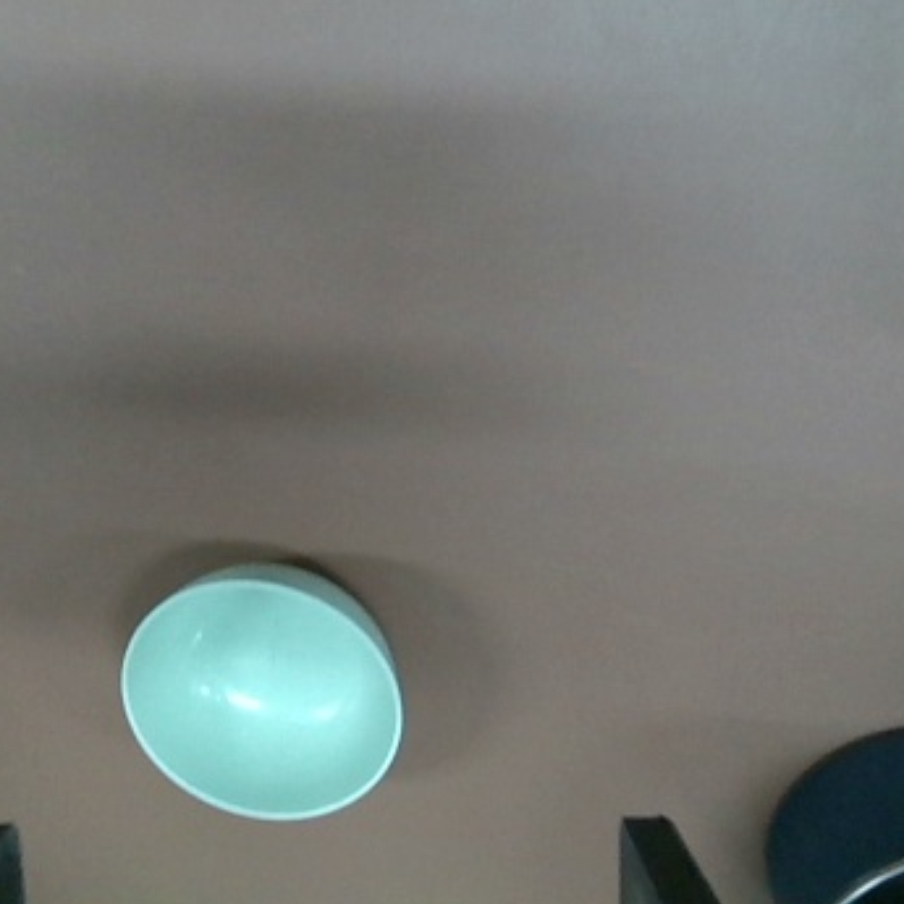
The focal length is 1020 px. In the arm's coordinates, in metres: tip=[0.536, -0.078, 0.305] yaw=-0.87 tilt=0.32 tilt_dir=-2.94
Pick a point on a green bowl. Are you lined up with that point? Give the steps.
Green bowl: at (260, 679)
Spot straight below the gripper: (466, 334)
Error right in the image ≈ -0.102 m
Error up in the image ≈ -0.186 m
Image right, in the arm's axes = (cos(yaw), sin(yaw)) = (cos(-0.87), sin(-0.87)) = (0.645, -0.764)
Image up, in the arm's axes = (-sin(yaw), cos(yaw)) = (0.764, 0.645)
Move = error right × image right + error up × image up = -0.102 × (0.645, -0.764) + (-0.186) × (0.764, 0.645) = (-0.208, -0.042) m
Goal = tip + move = (0.536, -0.078) + (-0.208, -0.042) = (0.328, -0.120) m
Length of the move = √((-0.208)² + (-0.042)²) = 0.212 m
Lined up (within 0.02 m)? 0.212 ≥ 0.02, so no
